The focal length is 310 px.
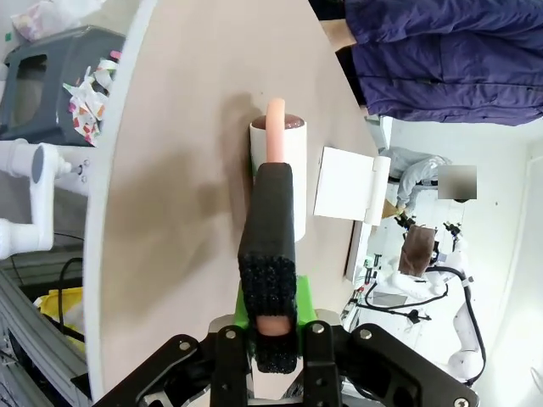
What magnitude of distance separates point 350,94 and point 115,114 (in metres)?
0.52

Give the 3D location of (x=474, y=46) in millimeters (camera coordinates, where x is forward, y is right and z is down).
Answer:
(483, 420, -369)

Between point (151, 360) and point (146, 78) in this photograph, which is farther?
point (146, 78)

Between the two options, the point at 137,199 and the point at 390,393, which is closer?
the point at 390,393

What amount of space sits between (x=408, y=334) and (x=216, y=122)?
4.06 metres

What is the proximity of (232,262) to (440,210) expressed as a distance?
401.9cm

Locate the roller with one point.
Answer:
[279,170]

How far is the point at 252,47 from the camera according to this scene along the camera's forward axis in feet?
0.69

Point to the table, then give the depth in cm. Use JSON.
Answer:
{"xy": [179, 170], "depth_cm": 17.1}

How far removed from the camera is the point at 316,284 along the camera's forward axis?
564mm

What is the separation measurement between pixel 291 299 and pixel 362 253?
106.8 centimetres

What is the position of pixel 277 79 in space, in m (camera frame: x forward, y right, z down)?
(0.260, 0.000, -0.128)

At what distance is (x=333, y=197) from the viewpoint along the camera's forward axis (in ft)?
1.49

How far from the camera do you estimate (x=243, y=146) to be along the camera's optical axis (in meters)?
0.23

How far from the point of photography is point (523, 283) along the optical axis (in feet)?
9.17

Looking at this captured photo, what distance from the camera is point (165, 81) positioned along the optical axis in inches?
5.66

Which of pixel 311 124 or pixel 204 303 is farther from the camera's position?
pixel 311 124

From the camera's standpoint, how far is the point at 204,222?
0.21 meters

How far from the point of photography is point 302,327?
111 millimetres
